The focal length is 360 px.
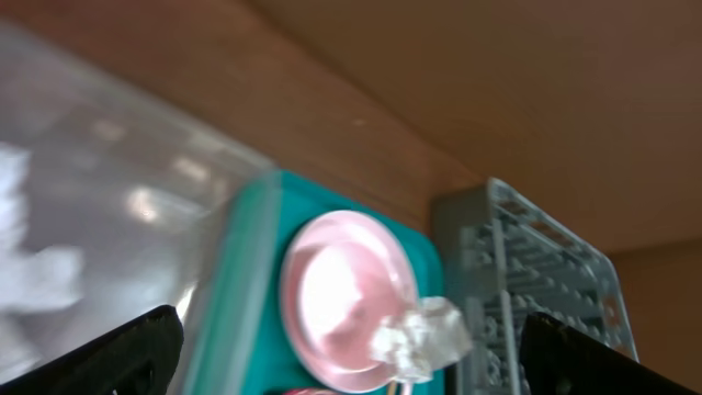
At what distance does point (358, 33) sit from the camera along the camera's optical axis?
0.45m

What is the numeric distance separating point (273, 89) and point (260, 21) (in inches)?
3.56

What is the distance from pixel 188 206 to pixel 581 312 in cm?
81.9

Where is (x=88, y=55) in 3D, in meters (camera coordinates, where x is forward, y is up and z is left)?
(0.294, 0.119, 0.220)

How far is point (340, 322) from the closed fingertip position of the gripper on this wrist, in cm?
28.8

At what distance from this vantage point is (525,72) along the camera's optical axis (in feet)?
1.57

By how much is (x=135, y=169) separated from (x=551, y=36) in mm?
472

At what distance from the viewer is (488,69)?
1.575 ft

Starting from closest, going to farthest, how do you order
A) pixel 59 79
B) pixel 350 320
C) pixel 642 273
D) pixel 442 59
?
pixel 59 79 < pixel 350 320 < pixel 442 59 < pixel 642 273

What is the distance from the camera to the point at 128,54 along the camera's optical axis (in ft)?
1.04

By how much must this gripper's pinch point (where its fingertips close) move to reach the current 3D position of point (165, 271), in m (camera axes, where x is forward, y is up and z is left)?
(0.185, -0.024, 0.147)

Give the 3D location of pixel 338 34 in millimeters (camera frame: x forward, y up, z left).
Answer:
(455, 210, 17)

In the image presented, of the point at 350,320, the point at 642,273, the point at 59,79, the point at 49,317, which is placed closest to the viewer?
the point at 49,317

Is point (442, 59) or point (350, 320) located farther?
point (442, 59)

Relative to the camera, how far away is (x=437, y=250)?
51.0cm

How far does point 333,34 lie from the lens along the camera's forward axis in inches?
17.93

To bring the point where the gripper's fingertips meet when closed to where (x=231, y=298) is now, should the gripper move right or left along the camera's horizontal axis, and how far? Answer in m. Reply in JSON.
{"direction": "left", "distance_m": 0.098}

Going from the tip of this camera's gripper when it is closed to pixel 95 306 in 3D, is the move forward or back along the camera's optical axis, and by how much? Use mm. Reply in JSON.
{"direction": "forward", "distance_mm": 150}

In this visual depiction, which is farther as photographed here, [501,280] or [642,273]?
[642,273]

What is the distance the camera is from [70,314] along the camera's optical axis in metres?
0.24

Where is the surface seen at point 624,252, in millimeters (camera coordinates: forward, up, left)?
(962, -148, -744)

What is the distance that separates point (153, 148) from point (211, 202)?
2.58 inches

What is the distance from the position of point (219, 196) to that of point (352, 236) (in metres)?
0.15

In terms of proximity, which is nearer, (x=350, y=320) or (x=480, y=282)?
(x=350, y=320)

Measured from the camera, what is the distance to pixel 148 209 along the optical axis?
28.6cm

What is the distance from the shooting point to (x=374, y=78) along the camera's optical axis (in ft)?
1.68

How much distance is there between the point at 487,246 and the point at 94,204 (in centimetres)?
41.8
